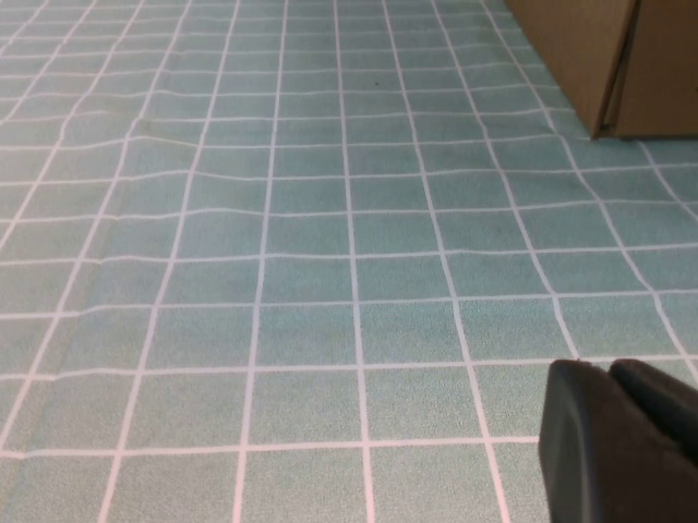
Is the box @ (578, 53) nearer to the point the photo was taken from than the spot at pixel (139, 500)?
no
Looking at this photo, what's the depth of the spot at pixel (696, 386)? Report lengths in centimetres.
27.0 centimetres
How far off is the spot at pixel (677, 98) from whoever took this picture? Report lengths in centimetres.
39.5 centimetres
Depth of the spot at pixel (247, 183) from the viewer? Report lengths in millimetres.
386 millimetres
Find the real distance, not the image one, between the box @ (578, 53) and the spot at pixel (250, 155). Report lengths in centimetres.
22.8 centimetres
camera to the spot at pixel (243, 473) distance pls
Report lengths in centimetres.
24.1 centimetres
